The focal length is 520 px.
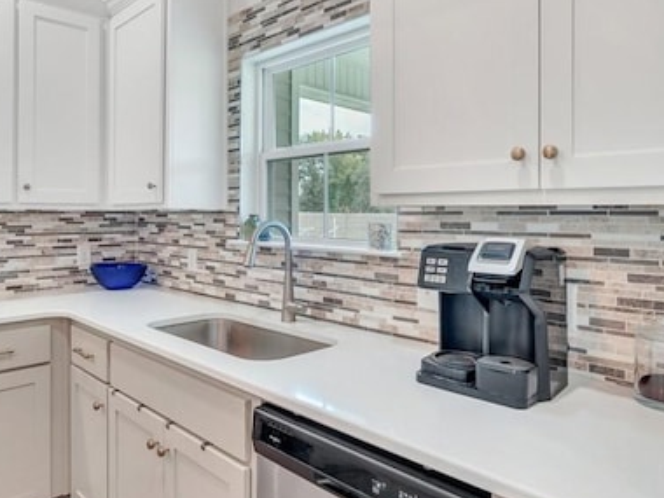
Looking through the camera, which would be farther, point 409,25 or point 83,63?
point 83,63

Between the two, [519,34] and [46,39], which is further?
[46,39]

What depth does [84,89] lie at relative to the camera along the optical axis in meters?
2.43

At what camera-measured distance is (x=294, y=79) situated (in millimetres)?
2195

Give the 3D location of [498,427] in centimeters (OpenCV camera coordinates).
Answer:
(32, 34, 102)

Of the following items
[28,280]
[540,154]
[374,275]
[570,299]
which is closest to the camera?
[540,154]

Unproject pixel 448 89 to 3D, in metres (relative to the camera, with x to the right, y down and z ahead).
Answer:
(0.26, -0.37, 1.18)

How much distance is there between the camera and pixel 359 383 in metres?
1.27

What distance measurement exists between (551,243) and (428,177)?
391 millimetres

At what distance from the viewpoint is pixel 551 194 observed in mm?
1066

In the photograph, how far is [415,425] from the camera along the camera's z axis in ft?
3.34

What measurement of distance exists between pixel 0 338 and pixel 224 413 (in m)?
1.20

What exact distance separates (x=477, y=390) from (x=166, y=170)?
1.57 m

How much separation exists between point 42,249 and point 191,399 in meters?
1.63

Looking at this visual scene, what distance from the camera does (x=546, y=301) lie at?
4.50ft

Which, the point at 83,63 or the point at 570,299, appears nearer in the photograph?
the point at 570,299

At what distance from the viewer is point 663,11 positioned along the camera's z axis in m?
0.90

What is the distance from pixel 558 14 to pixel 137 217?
2473 millimetres

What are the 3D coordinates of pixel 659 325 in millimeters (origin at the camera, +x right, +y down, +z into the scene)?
(716, 165, 1182)

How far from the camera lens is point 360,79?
194 cm

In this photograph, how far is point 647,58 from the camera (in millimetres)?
916

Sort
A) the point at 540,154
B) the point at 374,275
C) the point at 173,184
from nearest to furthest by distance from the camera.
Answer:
the point at 540,154 → the point at 374,275 → the point at 173,184

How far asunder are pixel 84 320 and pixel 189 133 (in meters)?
0.87
